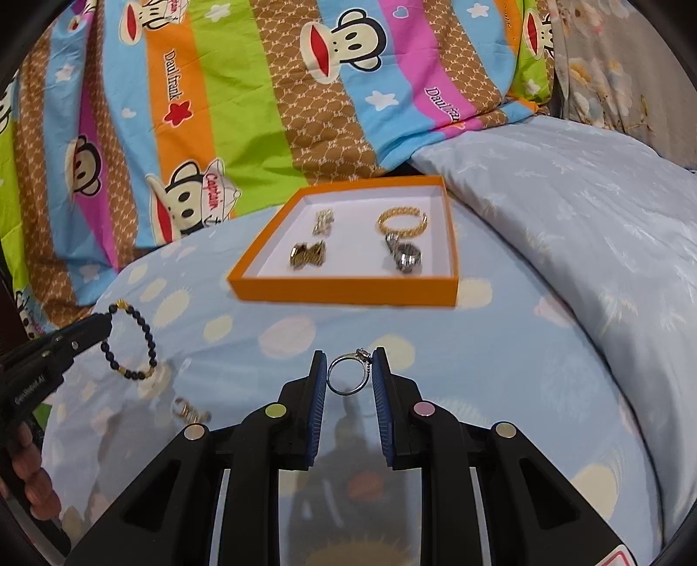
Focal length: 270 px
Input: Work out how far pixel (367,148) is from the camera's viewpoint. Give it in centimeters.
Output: 40.7 centimeters.
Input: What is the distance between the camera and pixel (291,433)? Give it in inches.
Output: 2.8 inches.
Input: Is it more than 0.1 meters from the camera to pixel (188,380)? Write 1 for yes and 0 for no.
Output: 1
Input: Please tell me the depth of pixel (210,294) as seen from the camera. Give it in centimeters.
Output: 28.3 centimeters.
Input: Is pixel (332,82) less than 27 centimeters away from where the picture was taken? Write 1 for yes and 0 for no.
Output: 0
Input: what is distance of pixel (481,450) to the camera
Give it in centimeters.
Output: 6.4 centimeters.
